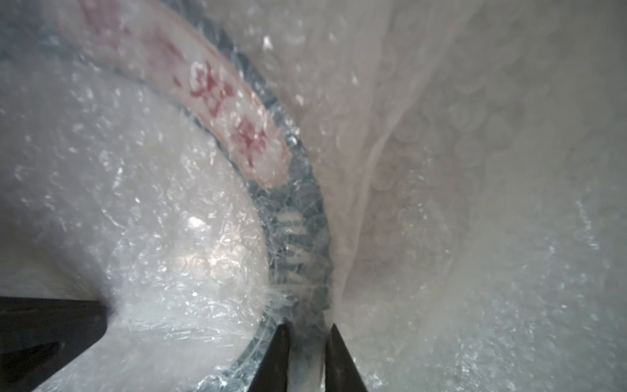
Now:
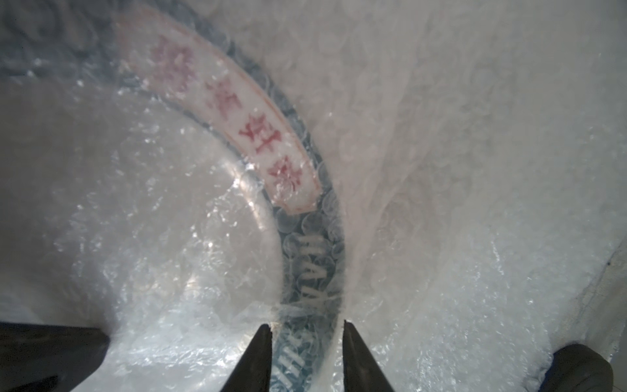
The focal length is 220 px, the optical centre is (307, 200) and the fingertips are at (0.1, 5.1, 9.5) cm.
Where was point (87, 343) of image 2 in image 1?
[80, 314]
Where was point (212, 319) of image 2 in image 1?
[202, 297]
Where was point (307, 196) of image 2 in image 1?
[275, 164]
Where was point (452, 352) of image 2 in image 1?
[508, 349]
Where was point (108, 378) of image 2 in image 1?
[117, 346]
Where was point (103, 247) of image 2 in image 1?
[82, 226]
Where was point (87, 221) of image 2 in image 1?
[59, 203]
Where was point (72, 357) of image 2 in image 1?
[66, 327]
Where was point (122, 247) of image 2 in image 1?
[98, 225]
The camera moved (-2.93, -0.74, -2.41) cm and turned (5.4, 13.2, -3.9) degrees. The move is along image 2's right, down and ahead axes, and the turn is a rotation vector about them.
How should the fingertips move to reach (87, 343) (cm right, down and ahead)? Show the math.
Same point in image 1: (80, 314)
Lens distortion: small
With the camera's turn undone = (80, 314) rotated by (-5.4, -13.2, 3.9) degrees = (-98, 367)
Parallax in x = -98 - 87 = -185 px
Pixels from centre = -98 - 307 = -405 px
Depth = (focal length × move right - pixels from centre × move ahead) / parallax = (220 × (-2.93) - (-405) × (-2.41)) / (-185) = (-644.6 - 976.05) / (-185) = -1620.65 / (-185) = 8.8 cm
Right of the camera ≈ -8.8 cm
Down from the camera ≈ 5.3 cm
From the fingertips = (right, down, depth) - fingertips = (-8.8, 5.3, 8.8) - (0.1, 5.1, 9.5) = (-8.9, 0.2, -0.7) cm
Between the fingers? no
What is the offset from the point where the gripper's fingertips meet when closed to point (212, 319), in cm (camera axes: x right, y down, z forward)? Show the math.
Same point in image 1: (202, 297)
Lens distortion: small
With the camera's turn undone = (202, 297) rotated by (-5.4, -13.2, 3.9) degrees = (113, 331)
Parallax in x = 113 - 212 = -99 px
Pixels from centre = 113 - 307 = -194 px
Depth = (focal length × move right - pixels from centre × move ahead) / parallax = (220 × (-2.93) - (-194) × (-2.41)) / (-99) = (-644.6 - 467.54) / (-99) = -1112.14 / (-99) = 11.2 cm
Right of the camera ≈ -4.8 cm
Down from the camera ≈ 5.6 cm
From the fingertips = (right, down, depth) - fingertips = (-4.8, 5.6, 11.2) - (0.1, 5.1, 9.5) = (-4.9, 0.5, 1.7) cm
Between the fingers? maybe
